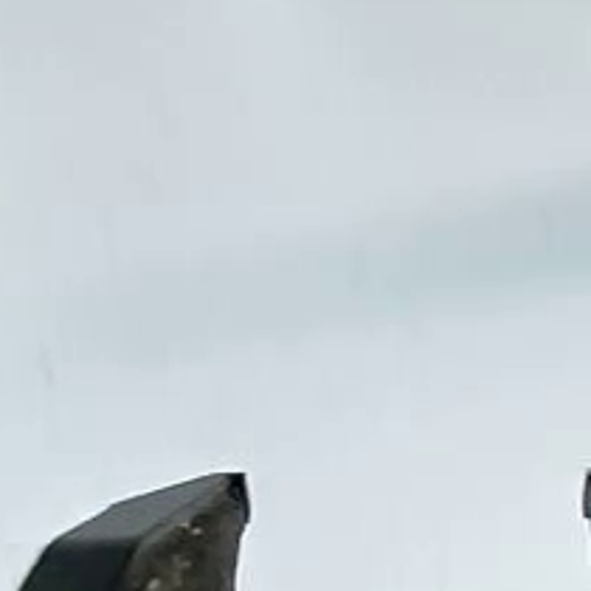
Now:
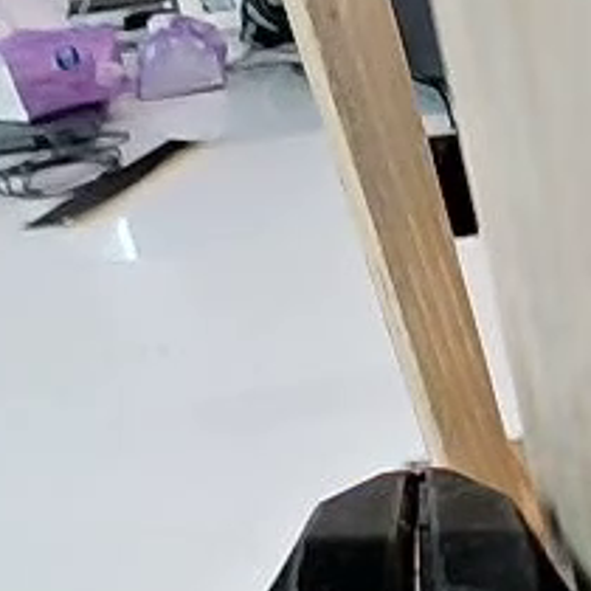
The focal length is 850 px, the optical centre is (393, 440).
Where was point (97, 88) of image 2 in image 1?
out of view
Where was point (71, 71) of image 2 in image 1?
out of view
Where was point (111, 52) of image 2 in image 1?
out of view
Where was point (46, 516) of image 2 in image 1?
[484, 19]
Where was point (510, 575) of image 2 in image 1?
on the gripper
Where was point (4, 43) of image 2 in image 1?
out of view
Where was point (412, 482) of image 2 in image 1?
on the gripper
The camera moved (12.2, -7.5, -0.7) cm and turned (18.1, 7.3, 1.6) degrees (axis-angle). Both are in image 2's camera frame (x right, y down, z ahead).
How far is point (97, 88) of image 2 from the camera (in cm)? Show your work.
Same point in image 1: out of view, so can't triangulate
Estimated depth: about 84.1 cm
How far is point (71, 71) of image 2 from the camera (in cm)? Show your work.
Same point in image 1: out of view, so can't triangulate
Estimated depth: about 81.5 cm
